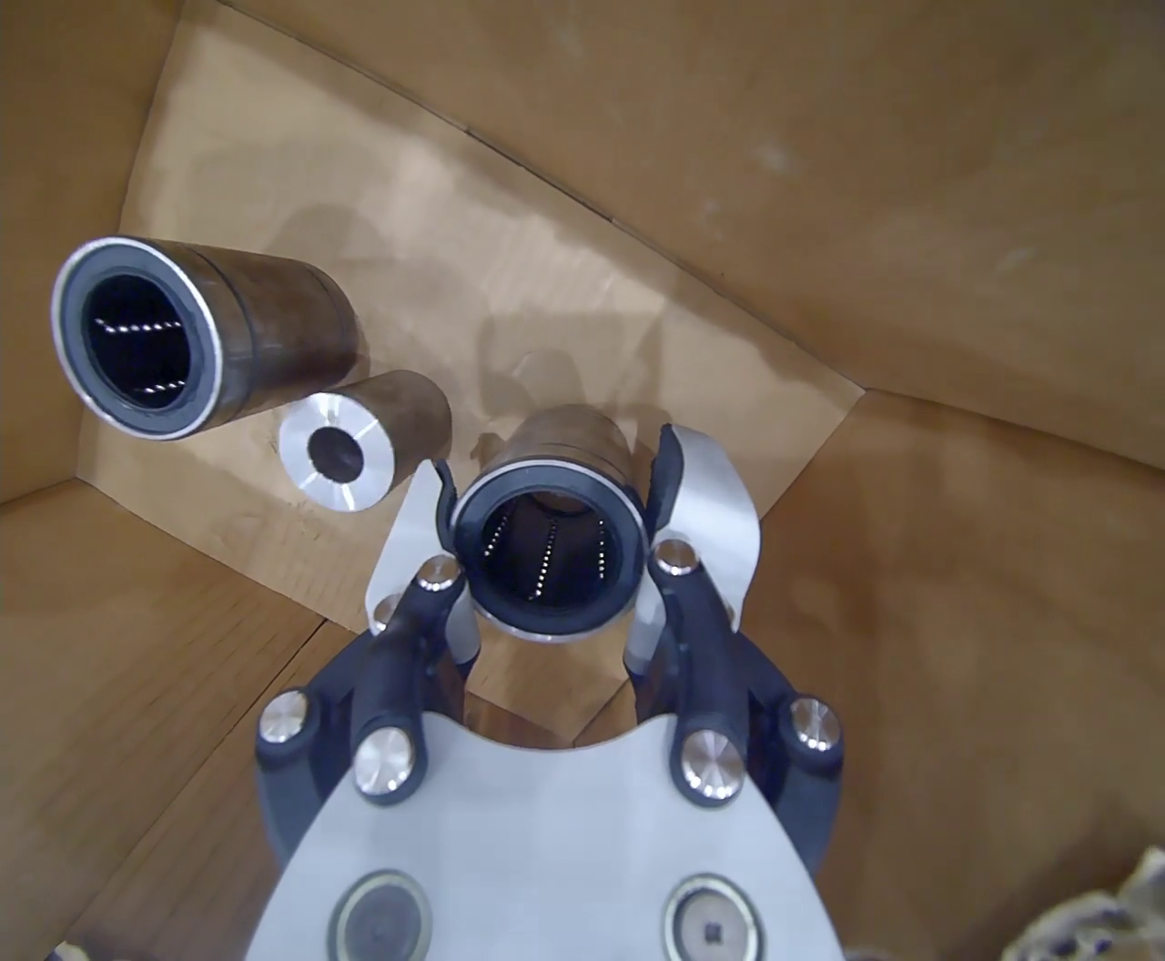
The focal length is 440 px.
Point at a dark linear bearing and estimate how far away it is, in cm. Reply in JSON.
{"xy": [552, 545], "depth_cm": 13.1}
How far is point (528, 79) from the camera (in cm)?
8.1
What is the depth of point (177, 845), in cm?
11.6
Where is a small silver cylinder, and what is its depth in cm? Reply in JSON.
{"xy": [343, 452], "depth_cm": 13.5}
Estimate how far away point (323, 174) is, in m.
0.151
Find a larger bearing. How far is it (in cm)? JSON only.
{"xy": [138, 336], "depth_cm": 12.1}
